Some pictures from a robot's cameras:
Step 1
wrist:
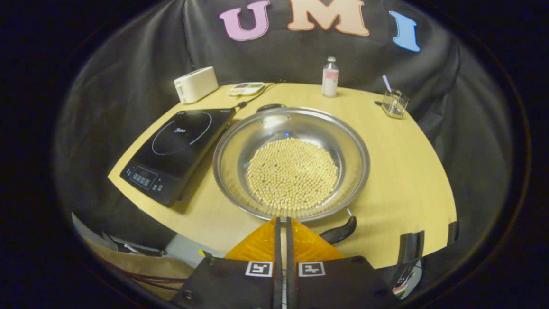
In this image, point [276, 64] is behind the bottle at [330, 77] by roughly 16.1 centimetres.
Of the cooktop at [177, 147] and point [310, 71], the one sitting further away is point [310, 71].
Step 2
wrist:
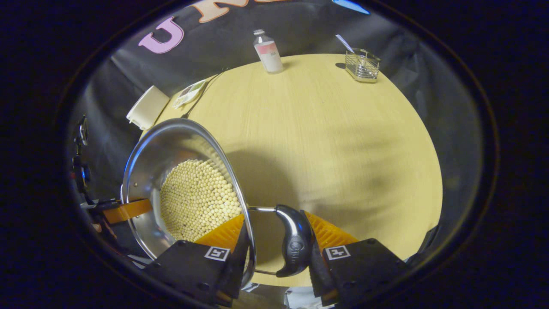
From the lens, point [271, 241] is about 19.1 centimetres away.
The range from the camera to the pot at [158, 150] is 16.7 centimetres.
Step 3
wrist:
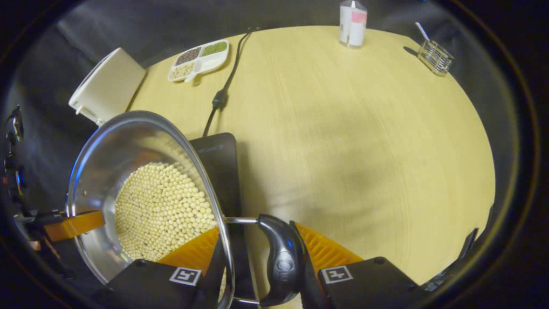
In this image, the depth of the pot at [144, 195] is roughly 17.1 centimetres.
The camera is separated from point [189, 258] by 7.6 centimetres.
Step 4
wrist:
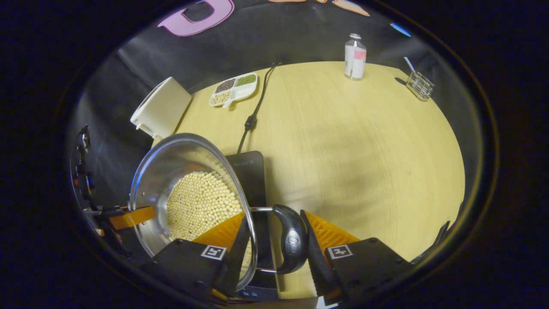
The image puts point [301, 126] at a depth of 27.5 centimetres.
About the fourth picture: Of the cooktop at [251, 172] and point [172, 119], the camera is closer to the cooktop at [251, 172].
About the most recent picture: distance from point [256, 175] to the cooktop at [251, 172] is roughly 1.0 centimetres
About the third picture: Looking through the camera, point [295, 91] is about 27.8 centimetres away.
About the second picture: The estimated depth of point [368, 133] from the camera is 22.3 centimetres.
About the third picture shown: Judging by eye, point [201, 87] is 30.8 centimetres from the camera.
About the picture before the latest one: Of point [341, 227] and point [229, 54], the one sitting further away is point [229, 54].
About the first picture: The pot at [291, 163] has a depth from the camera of 33.2 centimetres.
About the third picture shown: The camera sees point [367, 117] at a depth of 24.5 centimetres.
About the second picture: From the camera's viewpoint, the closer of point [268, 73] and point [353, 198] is point [353, 198].
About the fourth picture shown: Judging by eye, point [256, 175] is 18.5 centimetres from the camera.
